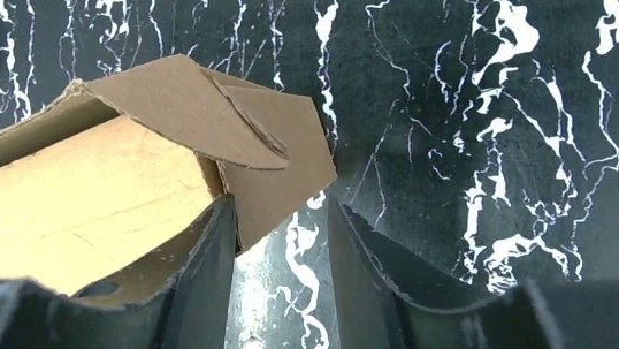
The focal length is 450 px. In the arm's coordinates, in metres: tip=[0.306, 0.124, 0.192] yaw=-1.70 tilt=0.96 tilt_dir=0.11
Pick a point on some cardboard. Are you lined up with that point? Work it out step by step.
Cardboard: pixel (62, 198)
Spot straight below the gripper: (364, 186)
Error right in the picture ≈ -0.082 m
Error up in the picture ≈ 0.001 m
Picture right, in the arm's axes = (cos(yaw), sin(yaw)) = (cos(-1.70), sin(-1.70)) = (-0.129, -0.992)
Picture up, in the arm's axes = (-sin(yaw), cos(yaw)) = (0.992, -0.129)
Move = error right × picture right + error up × picture up = -0.082 × (-0.129, -0.992) + 0.001 × (0.992, -0.129) = (0.012, 0.081) m
Goal = tip + move = (0.306, 0.124) + (0.012, 0.081) = (0.318, 0.205) m
Length of the move = √(0.012² + 0.081²) = 0.082 m
Lined up (within 0.02 m)? 0.082 ≥ 0.02, so no
